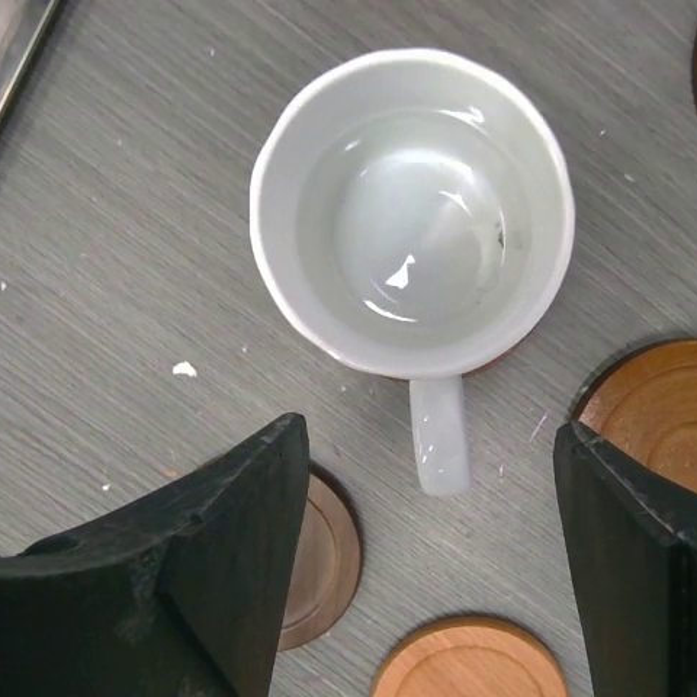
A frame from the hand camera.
Input: Depth to the pale round ceramic mug, please.
Output: I'd estimate 0.257 metres.
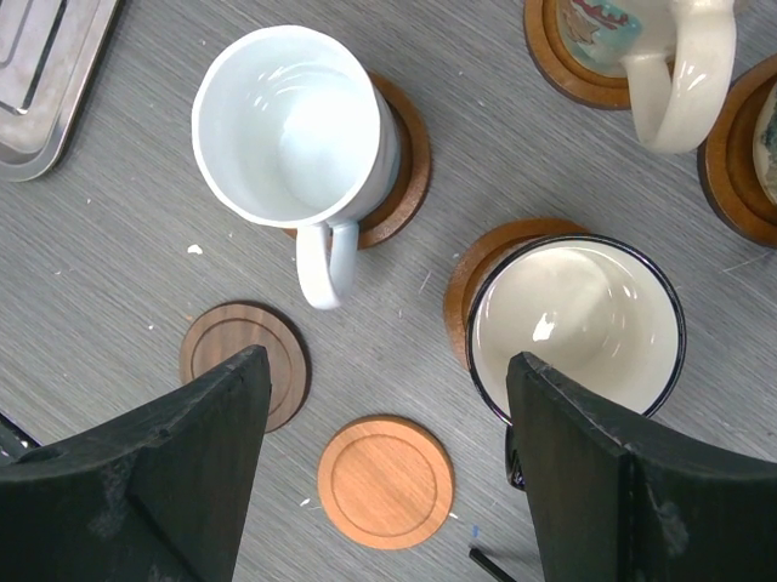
Input: Depth to the bare tan coaster at [385, 483], please.
Output: I'd estimate 0.339 metres.
